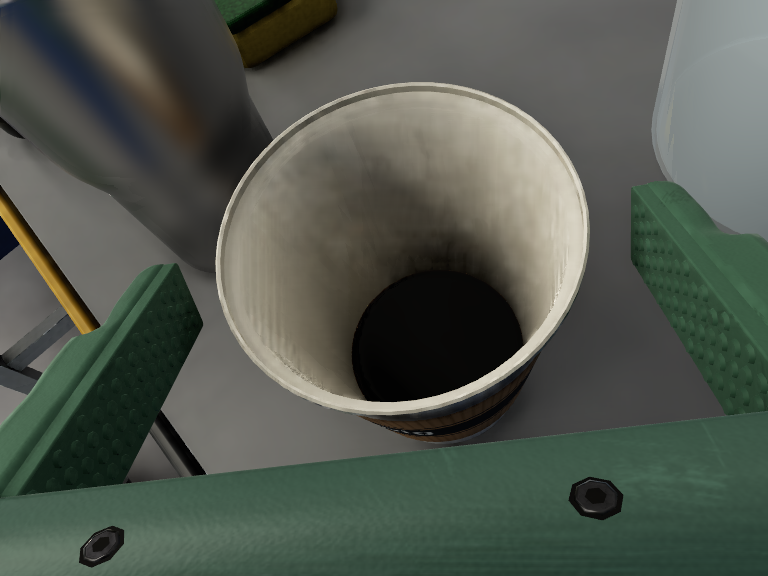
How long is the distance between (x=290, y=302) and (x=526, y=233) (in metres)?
0.073

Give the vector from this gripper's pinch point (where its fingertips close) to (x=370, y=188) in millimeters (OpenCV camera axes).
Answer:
(-8, -25, 40)

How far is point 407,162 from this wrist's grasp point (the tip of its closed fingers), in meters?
0.046

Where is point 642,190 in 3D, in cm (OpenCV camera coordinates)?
(5.8, -2.2, 13.6)

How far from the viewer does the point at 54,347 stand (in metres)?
1.378

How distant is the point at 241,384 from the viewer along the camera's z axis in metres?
0.260

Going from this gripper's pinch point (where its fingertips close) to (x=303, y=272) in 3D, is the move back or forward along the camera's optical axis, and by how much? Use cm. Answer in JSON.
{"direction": "forward", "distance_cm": 3.9}

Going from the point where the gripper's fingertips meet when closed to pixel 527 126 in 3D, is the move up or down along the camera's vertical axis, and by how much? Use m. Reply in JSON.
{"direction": "up", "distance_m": 0.034}

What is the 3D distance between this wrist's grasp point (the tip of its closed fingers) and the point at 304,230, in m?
0.045

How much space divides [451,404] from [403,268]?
111 millimetres

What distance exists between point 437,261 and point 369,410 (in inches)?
4.37

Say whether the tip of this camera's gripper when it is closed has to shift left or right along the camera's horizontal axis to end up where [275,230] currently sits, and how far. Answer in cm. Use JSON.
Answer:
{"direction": "left", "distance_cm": 3.5}

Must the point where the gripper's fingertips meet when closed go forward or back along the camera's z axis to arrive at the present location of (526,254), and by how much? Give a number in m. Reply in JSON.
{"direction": "forward", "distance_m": 0.035}

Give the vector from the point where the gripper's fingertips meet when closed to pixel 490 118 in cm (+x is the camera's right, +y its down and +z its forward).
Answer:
(2.4, -3.7, 0.6)

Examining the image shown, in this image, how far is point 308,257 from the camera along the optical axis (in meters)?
0.192

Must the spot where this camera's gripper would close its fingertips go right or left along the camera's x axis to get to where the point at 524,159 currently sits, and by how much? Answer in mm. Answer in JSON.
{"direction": "right", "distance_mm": 33}

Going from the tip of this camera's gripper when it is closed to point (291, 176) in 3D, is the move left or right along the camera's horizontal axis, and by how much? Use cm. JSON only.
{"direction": "left", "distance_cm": 3.0}

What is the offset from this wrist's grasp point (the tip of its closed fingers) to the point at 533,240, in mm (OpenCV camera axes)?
(40, -7, 25)

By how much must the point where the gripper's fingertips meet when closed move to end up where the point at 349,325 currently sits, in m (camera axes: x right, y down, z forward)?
(-0.017, 0.021, 0.074)

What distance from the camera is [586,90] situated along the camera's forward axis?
0.289 m
